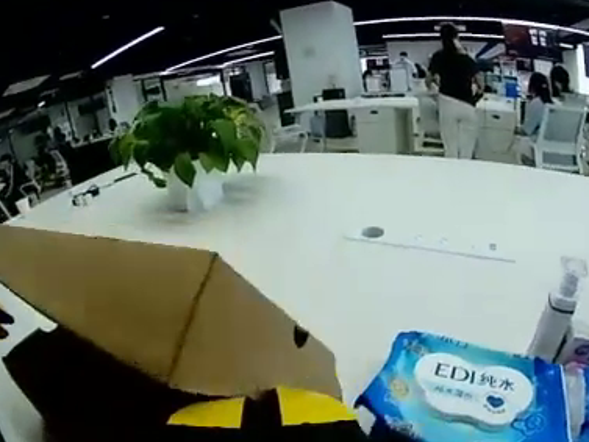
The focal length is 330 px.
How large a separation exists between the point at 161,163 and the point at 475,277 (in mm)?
650

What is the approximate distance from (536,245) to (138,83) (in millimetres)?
6704

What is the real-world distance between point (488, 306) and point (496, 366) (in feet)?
0.451

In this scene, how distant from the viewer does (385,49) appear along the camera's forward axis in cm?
576.0

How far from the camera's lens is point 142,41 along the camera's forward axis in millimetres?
4958

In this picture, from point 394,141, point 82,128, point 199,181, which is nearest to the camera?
point 199,181

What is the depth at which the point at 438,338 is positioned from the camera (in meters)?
0.269

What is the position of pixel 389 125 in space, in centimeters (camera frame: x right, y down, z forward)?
(92.0, -91.6, 298.0)

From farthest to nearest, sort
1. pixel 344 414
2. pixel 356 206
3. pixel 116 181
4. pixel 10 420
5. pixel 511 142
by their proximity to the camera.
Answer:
1. pixel 511 142
2. pixel 116 181
3. pixel 356 206
4. pixel 10 420
5. pixel 344 414

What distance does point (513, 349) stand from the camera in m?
0.278

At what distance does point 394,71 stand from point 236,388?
18.621 feet

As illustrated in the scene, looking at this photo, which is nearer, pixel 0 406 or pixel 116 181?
pixel 0 406

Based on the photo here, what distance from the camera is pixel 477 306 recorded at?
35.0cm

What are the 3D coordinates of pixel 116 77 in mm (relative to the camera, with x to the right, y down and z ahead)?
(-3319, -2855, 5234)

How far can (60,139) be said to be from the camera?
15.651 feet

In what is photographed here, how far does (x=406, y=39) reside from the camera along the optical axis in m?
5.520

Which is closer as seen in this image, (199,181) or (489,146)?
(199,181)

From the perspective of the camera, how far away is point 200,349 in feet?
0.266

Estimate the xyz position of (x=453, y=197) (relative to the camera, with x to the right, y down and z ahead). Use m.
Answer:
(0.350, -0.056, 0.663)

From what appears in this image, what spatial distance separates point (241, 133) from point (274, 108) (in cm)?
527.0

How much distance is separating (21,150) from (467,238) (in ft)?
21.000

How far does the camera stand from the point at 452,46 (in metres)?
2.115

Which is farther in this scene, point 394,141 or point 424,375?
point 394,141
